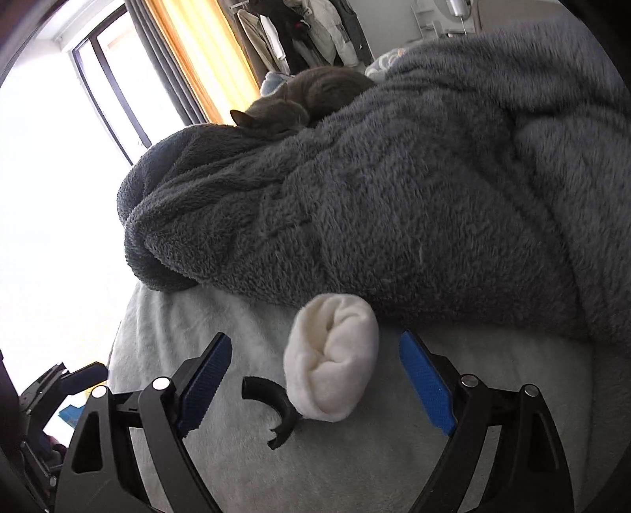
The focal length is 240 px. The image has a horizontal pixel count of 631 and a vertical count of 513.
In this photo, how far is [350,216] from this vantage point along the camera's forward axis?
0.473ft

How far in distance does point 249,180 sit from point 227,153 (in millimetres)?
103

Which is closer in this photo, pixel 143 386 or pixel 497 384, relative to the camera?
pixel 497 384

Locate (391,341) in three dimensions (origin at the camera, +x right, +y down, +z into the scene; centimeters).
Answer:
(5.1, 5.0, 15.2)

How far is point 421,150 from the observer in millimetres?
131

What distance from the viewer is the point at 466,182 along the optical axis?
115 mm

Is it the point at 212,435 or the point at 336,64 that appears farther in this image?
the point at 336,64

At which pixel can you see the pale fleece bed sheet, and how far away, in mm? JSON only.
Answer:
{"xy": [394, 466], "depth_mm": 92}

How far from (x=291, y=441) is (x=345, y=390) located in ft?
0.207

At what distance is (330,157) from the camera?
18.4 centimetres

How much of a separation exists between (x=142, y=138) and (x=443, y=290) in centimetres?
243.4

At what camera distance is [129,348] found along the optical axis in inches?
8.94

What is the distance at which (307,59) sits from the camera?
1.165 m

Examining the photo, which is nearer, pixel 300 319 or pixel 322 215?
pixel 300 319

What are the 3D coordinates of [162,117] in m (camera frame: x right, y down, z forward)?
(-1.343, -1.305, 1.512)

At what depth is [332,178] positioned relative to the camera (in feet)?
0.554

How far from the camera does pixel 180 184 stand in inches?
8.42

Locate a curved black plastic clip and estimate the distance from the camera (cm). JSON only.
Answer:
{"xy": [284, 409], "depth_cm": 12.9}

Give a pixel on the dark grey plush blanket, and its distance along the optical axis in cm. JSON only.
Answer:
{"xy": [394, 190], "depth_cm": 13.1}

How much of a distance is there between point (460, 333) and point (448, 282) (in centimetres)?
5.2
